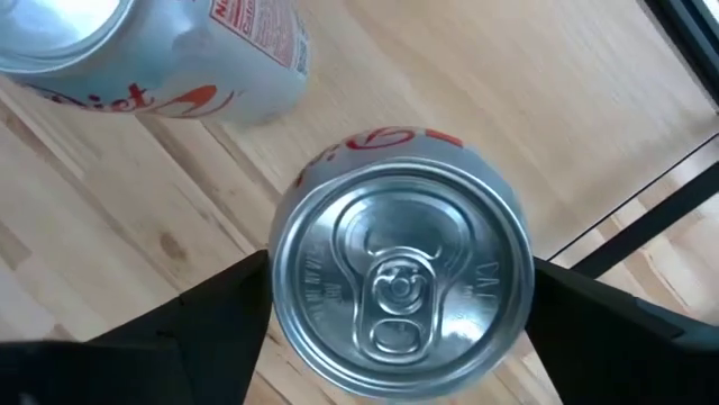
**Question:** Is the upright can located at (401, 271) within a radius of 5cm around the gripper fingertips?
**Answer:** yep

